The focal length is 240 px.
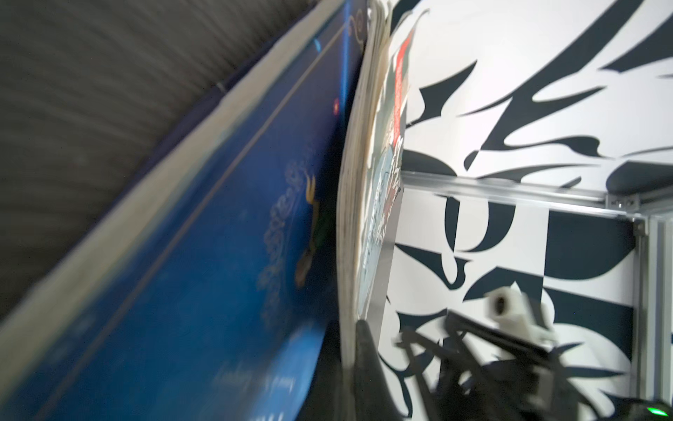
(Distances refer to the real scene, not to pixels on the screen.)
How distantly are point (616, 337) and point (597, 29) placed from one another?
52.8cm

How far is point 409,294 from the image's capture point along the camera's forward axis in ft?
1.770

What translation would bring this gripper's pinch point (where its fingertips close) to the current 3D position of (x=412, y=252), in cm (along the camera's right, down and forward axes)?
(16.0, 6.2, 46.0)

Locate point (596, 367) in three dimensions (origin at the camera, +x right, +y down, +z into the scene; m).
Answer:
(0.456, 0.284, 0.426)

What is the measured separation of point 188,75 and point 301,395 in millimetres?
132

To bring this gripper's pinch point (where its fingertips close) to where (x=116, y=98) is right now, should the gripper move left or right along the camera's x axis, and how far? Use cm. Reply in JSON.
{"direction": "left", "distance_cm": 3.9}

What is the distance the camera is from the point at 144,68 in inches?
1.72

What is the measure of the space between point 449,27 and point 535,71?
9.8 centimetres

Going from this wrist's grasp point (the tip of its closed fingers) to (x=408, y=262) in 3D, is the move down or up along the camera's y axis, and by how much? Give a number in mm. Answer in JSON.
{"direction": "down", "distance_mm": 84}

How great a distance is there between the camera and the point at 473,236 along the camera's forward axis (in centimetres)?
52.2

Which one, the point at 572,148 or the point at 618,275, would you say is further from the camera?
the point at 618,275

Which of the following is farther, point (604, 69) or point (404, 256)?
point (404, 256)

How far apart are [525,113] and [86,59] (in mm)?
361

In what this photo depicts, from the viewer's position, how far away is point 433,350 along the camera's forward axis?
8.09 inches

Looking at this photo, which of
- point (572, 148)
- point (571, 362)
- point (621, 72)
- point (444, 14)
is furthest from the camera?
point (571, 362)

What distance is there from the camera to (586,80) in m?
0.220

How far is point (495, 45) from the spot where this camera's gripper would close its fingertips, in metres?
0.243

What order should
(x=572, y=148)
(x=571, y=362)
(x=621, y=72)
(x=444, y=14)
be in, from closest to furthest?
(x=444, y=14), (x=621, y=72), (x=572, y=148), (x=571, y=362)

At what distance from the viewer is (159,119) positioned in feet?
0.155

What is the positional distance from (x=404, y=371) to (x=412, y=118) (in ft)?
1.624

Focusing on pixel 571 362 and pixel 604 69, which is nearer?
pixel 604 69

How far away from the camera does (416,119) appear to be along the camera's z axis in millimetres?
332

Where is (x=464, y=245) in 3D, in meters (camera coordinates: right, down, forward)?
(0.267, 0.093, 0.525)

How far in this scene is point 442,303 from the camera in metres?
0.517

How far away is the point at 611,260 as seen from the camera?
1.461 ft

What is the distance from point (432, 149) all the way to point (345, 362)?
39.7 cm

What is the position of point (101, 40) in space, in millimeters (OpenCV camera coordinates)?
(-40, -24, 38)
